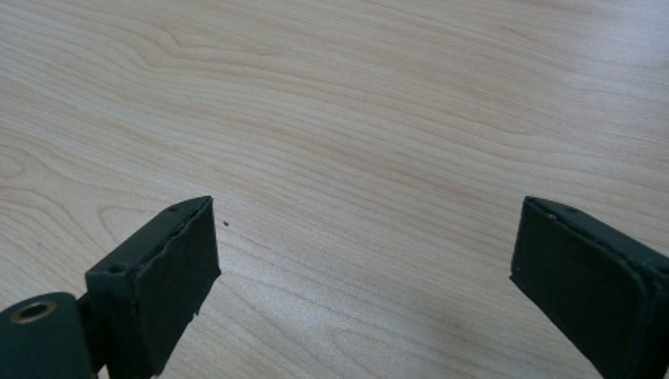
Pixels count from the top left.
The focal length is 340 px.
<question>Need depth of the spot at (363, 280) from the camera.</question>
<answer>Around 5.2 inches.</answer>
<question>Need to know the nearer one: the spot at (433, 264) or the spot at (177, 45).</question>
<answer>The spot at (433, 264).</answer>
<question>At what distance from the camera does the spot at (412, 182) appear?</question>
<answer>Around 6.2 inches.</answer>
<question>How far do you reckon the spot at (502, 89) is from the spot at (213, 185)?</question>
<answer>Around 6.4 inches.</answer>
